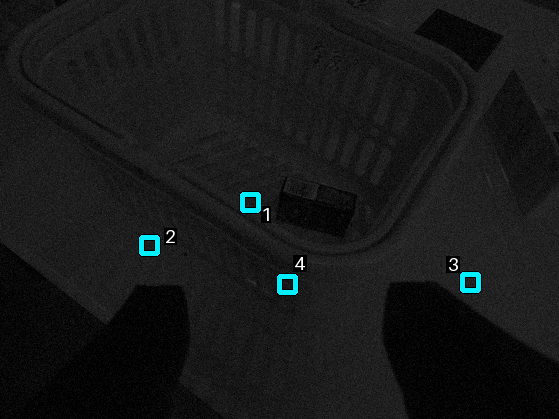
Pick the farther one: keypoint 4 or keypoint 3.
keypoint 3

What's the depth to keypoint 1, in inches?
18.3in

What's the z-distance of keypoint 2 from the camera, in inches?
17.1in

